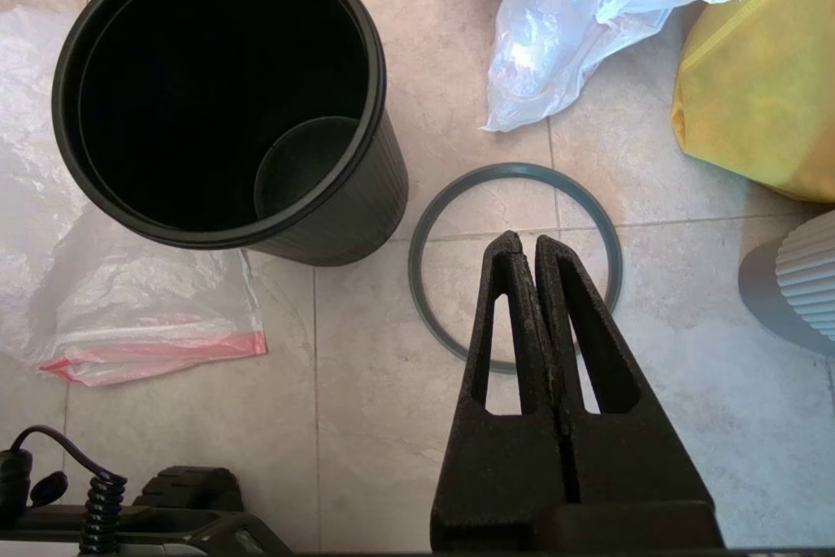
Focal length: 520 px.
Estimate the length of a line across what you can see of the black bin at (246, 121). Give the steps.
True span ≈ 26.1 cm
Edges: (54, 121), (389, 121)
Span in pixels = 389 - 54 = 335 px
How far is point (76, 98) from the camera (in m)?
0.408
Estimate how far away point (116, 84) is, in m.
0.438
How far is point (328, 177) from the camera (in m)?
0.386
